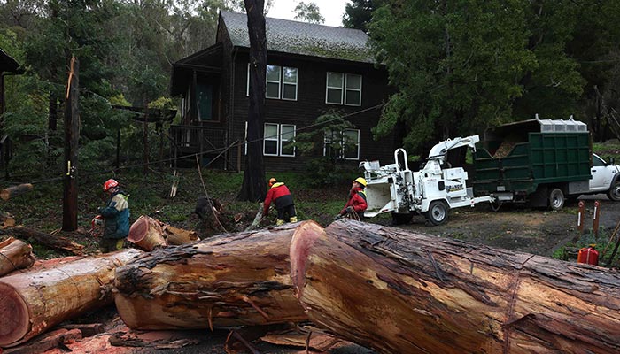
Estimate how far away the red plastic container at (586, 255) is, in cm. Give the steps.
Edge pixels: (577, 255), (599, 255)
True size: about 23.2 cm
Apparent size = 599 - 577 = 22 px
Focal length: about 480 px
Depth = focal length * true size / apparent size = 480 * 23.2 / 22 = 506.2 cm
